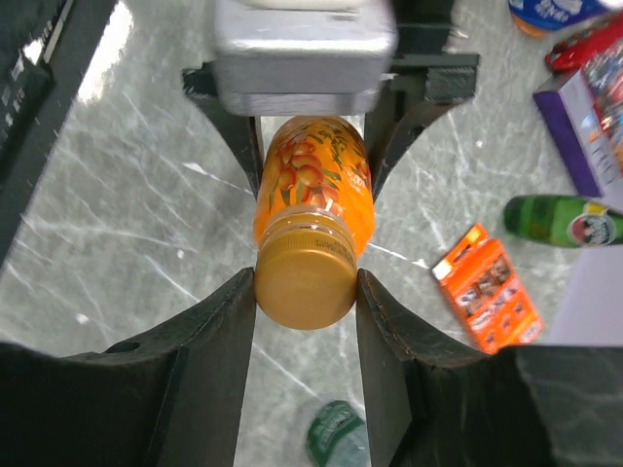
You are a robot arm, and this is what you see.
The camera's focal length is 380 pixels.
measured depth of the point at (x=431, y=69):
5.6 inches.
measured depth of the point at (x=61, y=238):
13.6 inches.
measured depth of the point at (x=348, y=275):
5.3 inches.
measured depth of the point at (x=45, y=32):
12.6 inches.
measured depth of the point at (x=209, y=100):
5.7 inches.
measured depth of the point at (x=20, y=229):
13.1 inches.
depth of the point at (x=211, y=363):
3.1 inches.
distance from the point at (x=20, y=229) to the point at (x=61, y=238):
1.3 inches.
